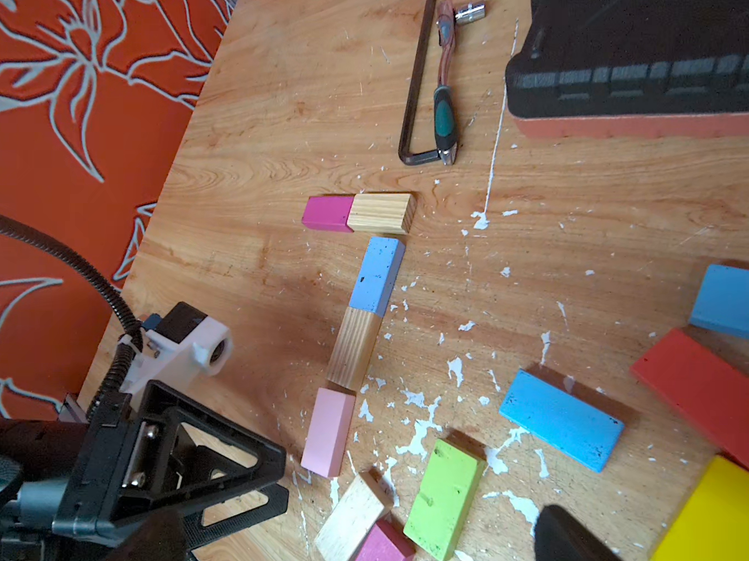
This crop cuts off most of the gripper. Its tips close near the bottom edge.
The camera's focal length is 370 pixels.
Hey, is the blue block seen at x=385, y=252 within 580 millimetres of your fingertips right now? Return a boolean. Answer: true
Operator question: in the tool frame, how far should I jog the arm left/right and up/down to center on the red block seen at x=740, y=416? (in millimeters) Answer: Move the gripper 172 millimetres to the right and 27 millimetres down.
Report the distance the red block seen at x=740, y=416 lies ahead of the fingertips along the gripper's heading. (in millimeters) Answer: I'd say 72 millimetres.
